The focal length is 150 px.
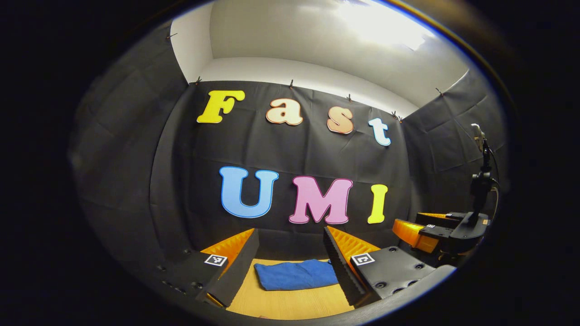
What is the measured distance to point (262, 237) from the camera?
28.74 inches

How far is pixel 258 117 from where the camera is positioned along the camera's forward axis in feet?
2.731

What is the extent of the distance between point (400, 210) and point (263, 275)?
1.059 meters

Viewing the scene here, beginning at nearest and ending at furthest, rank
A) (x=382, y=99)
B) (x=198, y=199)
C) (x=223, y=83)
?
(x=198, y=199), (x=223, y=83), (x=382, y=99)

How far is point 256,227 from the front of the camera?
73.5 cm

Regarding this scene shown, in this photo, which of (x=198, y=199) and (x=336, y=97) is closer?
(x=198, y=199)

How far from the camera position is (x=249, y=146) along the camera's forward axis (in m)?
0.797

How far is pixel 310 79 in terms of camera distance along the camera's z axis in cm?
127.5

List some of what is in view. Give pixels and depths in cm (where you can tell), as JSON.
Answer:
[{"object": "blue garment", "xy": [297, 275], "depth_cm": 55.7}, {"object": "wooden table", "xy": [290, 303]}]

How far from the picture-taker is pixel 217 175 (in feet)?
2.446

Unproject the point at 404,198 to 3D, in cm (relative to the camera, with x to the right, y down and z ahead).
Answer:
(90.5, 27.5, 84.9)

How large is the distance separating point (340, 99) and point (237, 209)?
3.671 feet

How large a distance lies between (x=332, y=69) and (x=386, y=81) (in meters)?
0.843

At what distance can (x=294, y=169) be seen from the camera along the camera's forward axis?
2.672 feet

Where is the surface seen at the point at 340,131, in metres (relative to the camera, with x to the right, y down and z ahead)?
(0.341, -0.268, 0.894)

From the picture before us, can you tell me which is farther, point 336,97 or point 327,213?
point 336,97

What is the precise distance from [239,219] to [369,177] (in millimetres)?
849

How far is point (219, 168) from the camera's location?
0.753 metres
